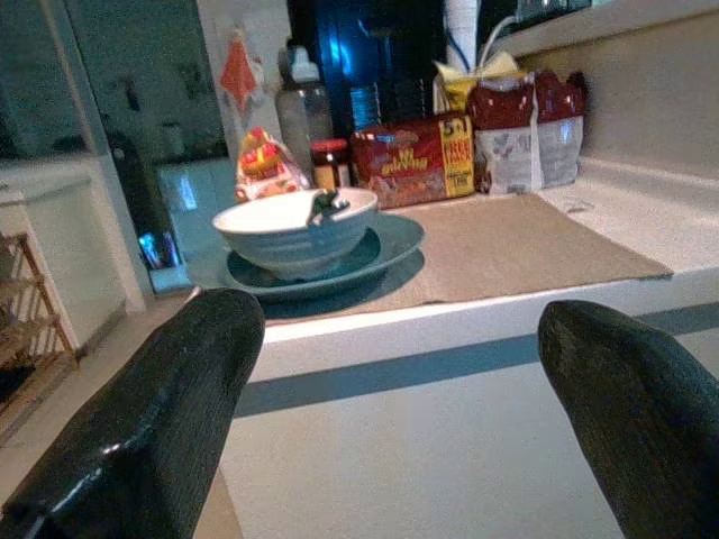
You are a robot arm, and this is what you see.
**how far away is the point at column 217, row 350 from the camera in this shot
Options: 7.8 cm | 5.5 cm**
7.8 cm

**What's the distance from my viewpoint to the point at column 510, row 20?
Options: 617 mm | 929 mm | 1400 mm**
929 mm

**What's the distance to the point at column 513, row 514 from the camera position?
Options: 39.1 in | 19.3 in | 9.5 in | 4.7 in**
19.3 in

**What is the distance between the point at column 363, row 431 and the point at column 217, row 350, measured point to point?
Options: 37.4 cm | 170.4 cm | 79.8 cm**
37.4 cm

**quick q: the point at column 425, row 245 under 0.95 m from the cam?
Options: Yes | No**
Yes

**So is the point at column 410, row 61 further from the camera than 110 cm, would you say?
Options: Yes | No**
No

